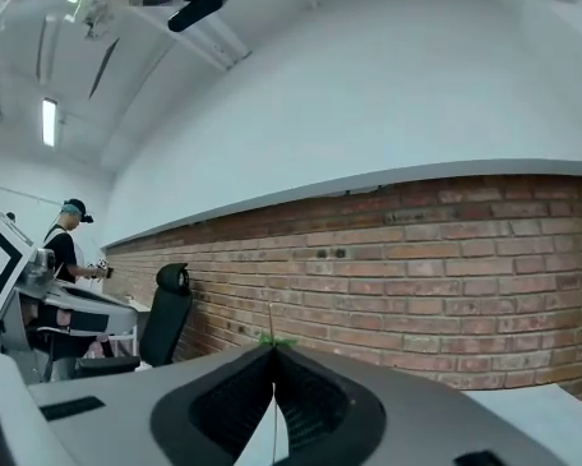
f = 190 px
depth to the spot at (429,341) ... 0.47 m
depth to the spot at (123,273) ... 1.89 m
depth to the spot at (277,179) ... 0.73 m
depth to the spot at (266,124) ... 0.85 m
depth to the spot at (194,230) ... 1.18 m
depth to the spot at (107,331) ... 0.14 m
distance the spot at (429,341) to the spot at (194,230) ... 1.33 m
